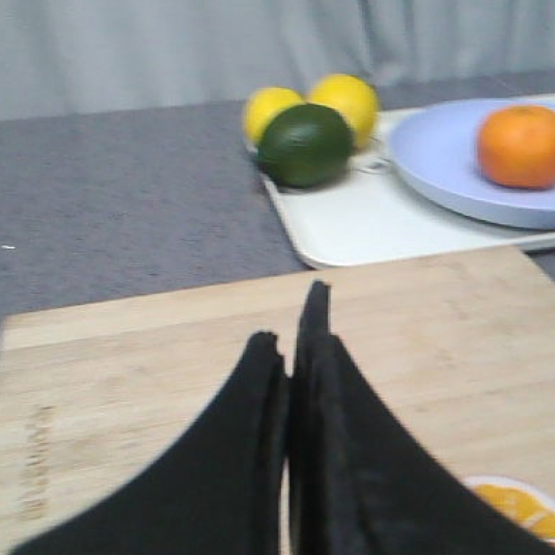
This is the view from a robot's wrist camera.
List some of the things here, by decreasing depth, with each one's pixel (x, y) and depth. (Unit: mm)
1. yellow lemon: [266, 102]; 620 mm
2. yellow lemon: [354, 98]; 616 mm
3. dark green avocado: [305, 145]; 546 mm

